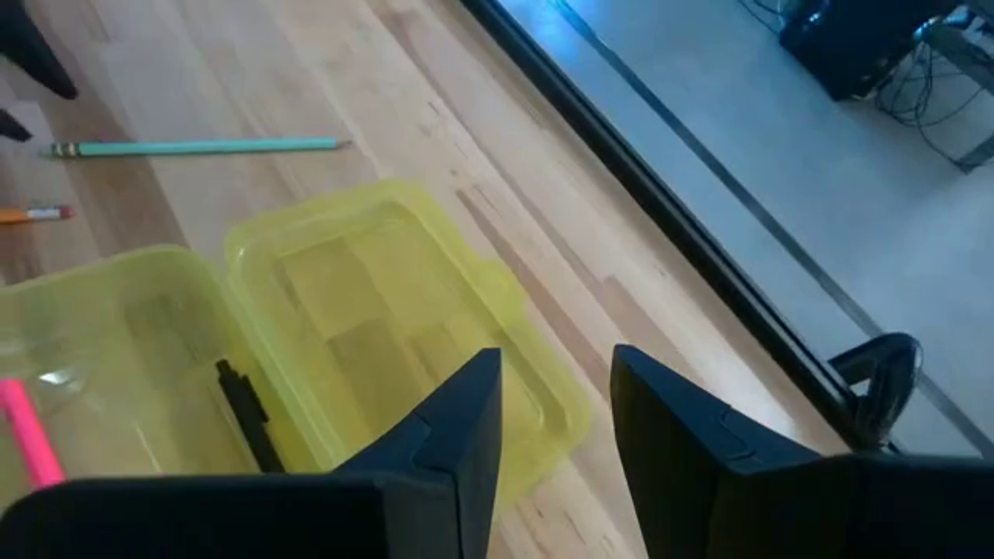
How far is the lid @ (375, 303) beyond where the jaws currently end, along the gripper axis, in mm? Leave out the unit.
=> 197
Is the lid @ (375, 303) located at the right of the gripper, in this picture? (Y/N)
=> N
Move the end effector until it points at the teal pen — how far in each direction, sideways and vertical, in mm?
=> 292 to the left / 21 up
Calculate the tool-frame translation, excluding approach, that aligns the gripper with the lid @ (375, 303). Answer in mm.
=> 94 to the left / 71 down
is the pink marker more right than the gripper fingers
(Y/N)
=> N
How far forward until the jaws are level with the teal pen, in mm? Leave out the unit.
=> 231
